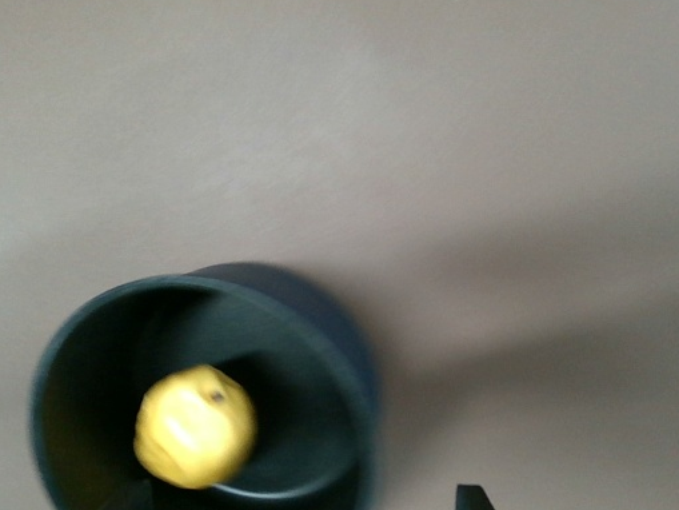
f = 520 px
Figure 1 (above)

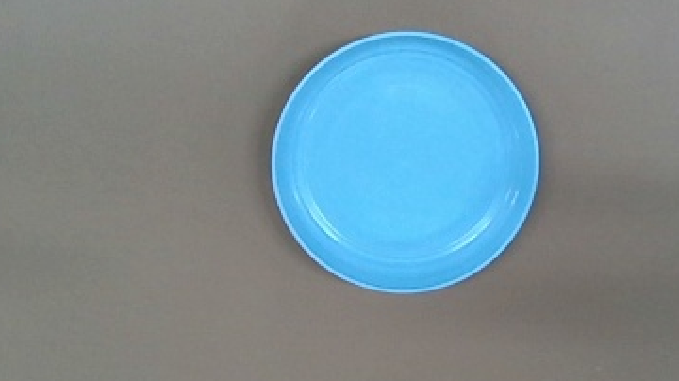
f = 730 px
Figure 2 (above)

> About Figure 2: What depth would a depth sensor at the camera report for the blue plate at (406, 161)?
about 55.5 cm
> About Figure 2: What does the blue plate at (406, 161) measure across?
about 20.0 cm
